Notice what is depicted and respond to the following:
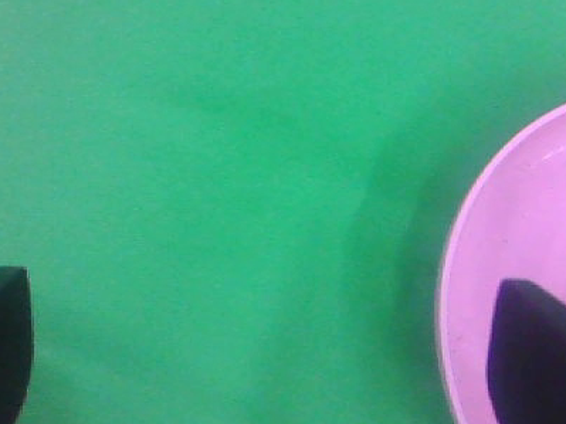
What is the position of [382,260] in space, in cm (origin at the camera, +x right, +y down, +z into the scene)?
(4.4, 2.1, 32.0)

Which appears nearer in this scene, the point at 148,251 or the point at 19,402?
the point at 19,402

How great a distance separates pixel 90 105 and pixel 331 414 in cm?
17.1

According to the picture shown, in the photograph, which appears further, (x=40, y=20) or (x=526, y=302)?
(x=40, y=20)

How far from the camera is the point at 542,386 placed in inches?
4.25

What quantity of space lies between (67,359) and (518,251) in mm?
199

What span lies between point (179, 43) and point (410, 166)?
0.399ft

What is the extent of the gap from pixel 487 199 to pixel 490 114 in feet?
0.156

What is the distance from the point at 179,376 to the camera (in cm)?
30.7

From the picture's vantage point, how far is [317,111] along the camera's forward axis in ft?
1.071

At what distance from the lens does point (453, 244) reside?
0.958 feet

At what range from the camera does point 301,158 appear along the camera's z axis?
1.059 feet

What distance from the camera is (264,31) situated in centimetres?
32.9

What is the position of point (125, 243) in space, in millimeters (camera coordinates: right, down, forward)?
(-69, 14, 314)

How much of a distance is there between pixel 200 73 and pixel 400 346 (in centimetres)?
15.1

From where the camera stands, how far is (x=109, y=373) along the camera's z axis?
30.7cm

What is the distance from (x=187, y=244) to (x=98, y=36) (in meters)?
0.105

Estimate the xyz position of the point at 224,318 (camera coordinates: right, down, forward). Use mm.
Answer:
(-25, 45, 311)

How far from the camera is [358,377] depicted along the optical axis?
0.313 meters

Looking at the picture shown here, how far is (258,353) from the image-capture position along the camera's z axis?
0.310 m

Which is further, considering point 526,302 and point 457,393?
point 457,393
